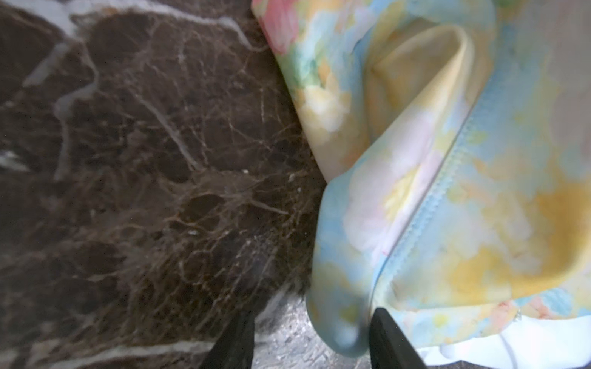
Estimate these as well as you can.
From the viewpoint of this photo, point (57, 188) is 9 cm away.
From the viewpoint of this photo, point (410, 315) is 10 cm away.
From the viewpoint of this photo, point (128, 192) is 9 cm away.
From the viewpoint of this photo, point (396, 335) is 8 cm away.
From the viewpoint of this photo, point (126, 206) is 9 cm away.
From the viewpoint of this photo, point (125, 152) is 9 cm away.
